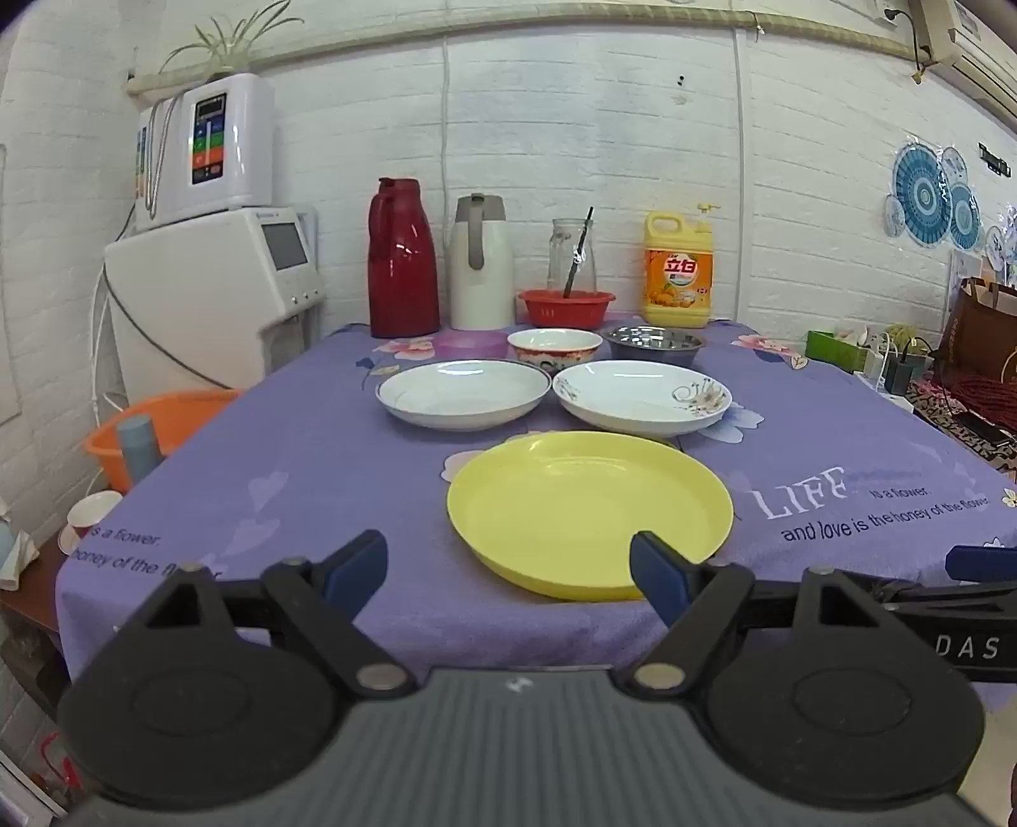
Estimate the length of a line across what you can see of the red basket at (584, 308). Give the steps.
True span ≈ 14.5 cm
Opposite edges: (527, 307), (606, 311)
Span in the image = √((606 − 527)² + (311 − 307)²) = 79 px
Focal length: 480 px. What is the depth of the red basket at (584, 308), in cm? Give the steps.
Depth = focal length × true span / span in the image = 480 × 14.5 / 79 = 88.1 cm
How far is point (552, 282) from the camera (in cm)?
85.2
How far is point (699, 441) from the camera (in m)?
0.41
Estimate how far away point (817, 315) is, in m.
1.03
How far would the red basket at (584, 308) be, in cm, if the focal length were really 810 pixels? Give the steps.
Depth = focal length × true span / span in the image = 810 × 14.5 / 79 = 148.7 cm
